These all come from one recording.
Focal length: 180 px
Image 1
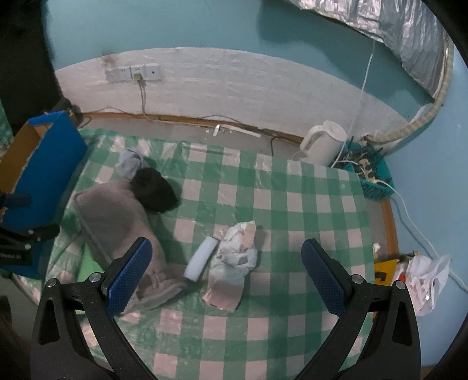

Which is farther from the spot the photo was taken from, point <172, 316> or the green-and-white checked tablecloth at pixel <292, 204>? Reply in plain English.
From the camera's viewpoint, the farther of point <172, 316> and the green-and-white checked tablecloth at pixel <292, 204> is the green-and-white checked tablecloth at pixel <292, 204>.
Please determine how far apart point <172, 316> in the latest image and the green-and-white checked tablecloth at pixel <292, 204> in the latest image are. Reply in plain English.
The distance separating point <172, 316> in the latest image and the green-and-white checked tablecloth at pixel <292, 204> in the latest image is roughly 25.8 cm.
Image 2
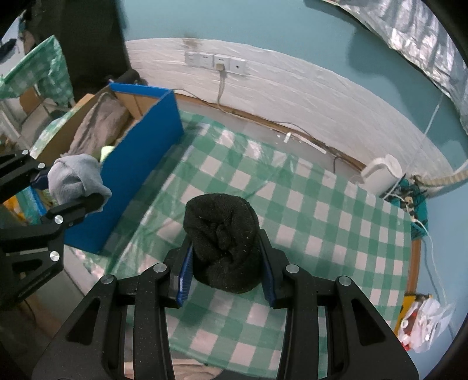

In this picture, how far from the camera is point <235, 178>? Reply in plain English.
The distance between the lens and point <235, 178> is 32.3 cm.
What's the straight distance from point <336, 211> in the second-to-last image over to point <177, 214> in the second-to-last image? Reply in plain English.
Measured point to point, point <336, 211> in the second-to-last image and point <177, 214> in the second-to-last image are 27.9 cm apart.
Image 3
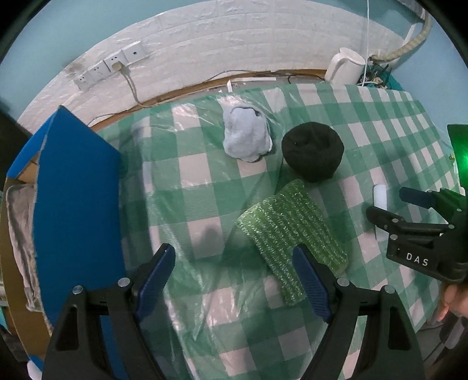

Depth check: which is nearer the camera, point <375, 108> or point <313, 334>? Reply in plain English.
Point <375, 108> and point <313, 334> differ in depth, and the closer of them is point <313, 334>.
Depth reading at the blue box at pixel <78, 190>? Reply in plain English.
The blue box at pixel <78, 190> is at a depth of 11.2 cm.
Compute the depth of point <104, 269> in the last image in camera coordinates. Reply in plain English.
Point <104, 269> in the last image has a depth from the camera of 12.1 cm.
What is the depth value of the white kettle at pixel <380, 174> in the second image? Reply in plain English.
The distance from the camera to the white kettle at pixel <380, 174> in the second image comes out to 55.4 cm.
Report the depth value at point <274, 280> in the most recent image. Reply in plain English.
Point <274, 280> in the most recent image lies at roughly 15.2 cm from the camera.
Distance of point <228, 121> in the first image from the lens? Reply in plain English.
Point <228, 121> in the first image lies at roughly 85.5 cm from the camera.
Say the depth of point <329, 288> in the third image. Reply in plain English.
Looking through the camera, point <329, 288> in the third image is about 6.5 cm away.
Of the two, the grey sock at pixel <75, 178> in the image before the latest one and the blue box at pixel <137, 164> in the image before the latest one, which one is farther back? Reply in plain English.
When the grey sock at pixel <75, 178> in the image before the latest one and the blue box at pixel <137, 164> in the image before the latest one are compared by camera distance, the farther is the blue box.
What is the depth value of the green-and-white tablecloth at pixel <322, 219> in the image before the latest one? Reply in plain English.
By my estimate, the green-and-white tablecloth at pixel <322, 219> in the image before the latest one is 29.8 cm from the camera.
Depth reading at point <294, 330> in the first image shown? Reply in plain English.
The scene depth at point <294, 330> in the first image shown is 19.1 cm.
